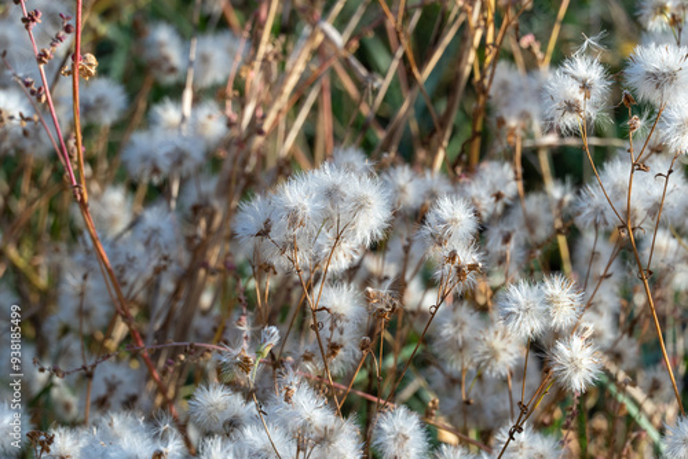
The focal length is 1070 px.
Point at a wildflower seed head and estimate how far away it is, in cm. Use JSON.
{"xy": [575, 363], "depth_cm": 31.7}
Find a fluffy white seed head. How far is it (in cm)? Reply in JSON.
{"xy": [575, 94], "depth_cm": 33.5}
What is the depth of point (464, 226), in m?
0.338
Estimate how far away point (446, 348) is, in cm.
39.3
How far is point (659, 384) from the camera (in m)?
0.417
